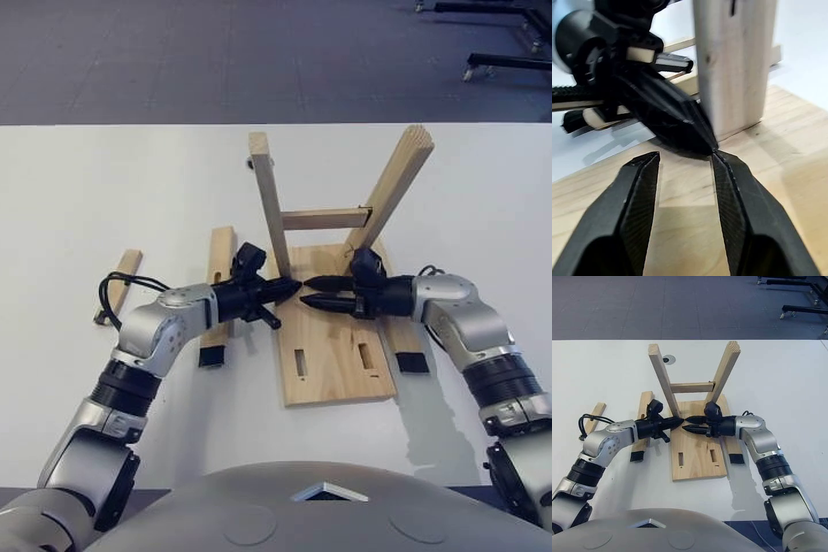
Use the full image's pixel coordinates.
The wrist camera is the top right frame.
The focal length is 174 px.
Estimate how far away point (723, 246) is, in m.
0.078
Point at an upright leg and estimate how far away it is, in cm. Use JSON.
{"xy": [735, 64], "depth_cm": 9.9}
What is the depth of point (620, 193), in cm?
6.2
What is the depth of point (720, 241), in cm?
8.0
